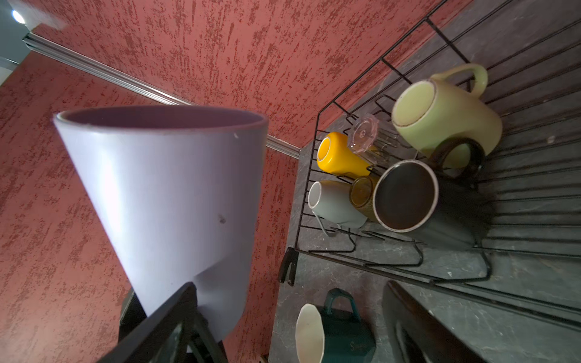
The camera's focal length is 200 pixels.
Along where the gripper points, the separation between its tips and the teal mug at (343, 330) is 5 in.
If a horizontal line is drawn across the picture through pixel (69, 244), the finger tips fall below it.
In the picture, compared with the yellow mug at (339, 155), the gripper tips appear lower.
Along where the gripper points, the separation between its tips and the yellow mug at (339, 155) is 12 in.
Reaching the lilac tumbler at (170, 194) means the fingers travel 2 in left, 2 in up and 0 in forward.
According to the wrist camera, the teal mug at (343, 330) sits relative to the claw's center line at 10 in down.
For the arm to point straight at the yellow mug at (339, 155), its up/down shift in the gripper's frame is 2 in down.
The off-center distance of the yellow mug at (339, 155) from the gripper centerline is 4 in right.
